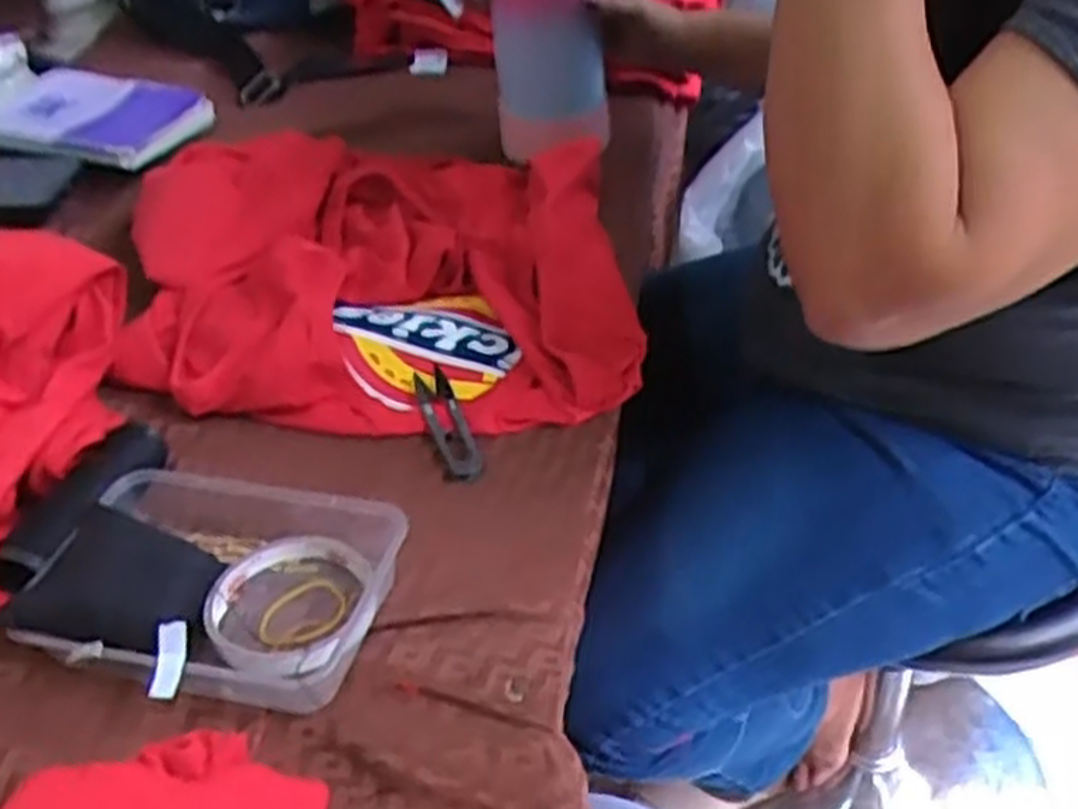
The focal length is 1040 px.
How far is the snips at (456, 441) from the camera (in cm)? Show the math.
Edges: (434, 367), (479, 475)
Actual span ≈ 7.3 cm
Apparent span = √((479 - 434)² + (475 - 367)²) = 117 px
Distance from the camera = focal length × actual span / apparent span = 1040 × 7.3 / 117 = 64.9 cm
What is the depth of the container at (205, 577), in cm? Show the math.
Edges: (35, 574), (373, 622)
Actual span ≈ 17.4 cm
Apparent span = √((373 - 35)² + (622 - 574)²) = 341 px
Distance from the camera = focal length × actual span / apparent span = 1040 × 17.4 / 341 = 53.1 cm
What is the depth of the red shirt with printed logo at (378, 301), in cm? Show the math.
Edges: (120, 334), (645, 344)
Actual span ≈ 38.4 cm
Apparent span = √((645 - 120)² + (344 - 334)²) = 525 px
Distance from the camera = focal length × actual span / apparent span = 1040 × 38.4 / 525 = 76.1 cm
